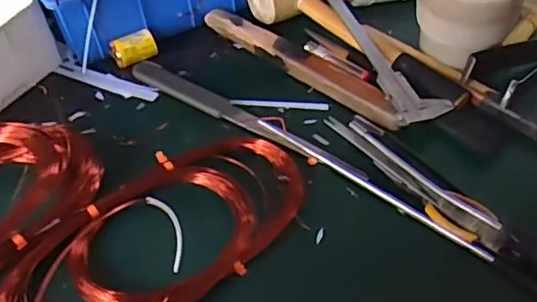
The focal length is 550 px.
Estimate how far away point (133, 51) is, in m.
0.60
